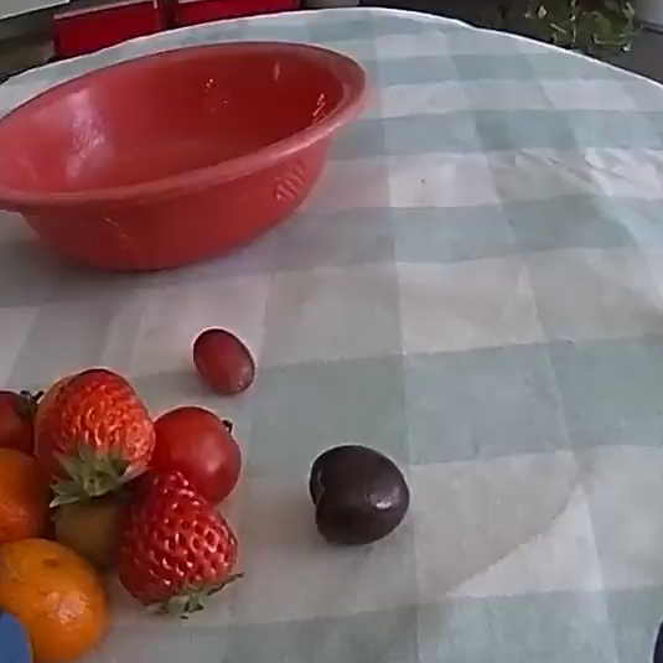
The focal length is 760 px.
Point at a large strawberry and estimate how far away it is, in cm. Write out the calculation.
Pixel: (92, 424)
Edges: (35, 457), (147, 409)
Size in pixels = √((147 - 35)² + (457 - 409)²) = 122 px
Actual size ≈ 3.4 cm
Distance = focal length × actual size / size in pixels = 760 × 3.4 / 122 = 21.2 cm
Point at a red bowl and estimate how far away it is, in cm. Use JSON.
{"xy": [154, 161], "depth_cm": 41.1}
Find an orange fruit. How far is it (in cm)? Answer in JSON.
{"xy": [37, 581], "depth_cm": 18.7}
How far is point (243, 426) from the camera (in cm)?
26.3
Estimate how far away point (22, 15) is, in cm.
199.9
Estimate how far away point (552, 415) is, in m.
0.252
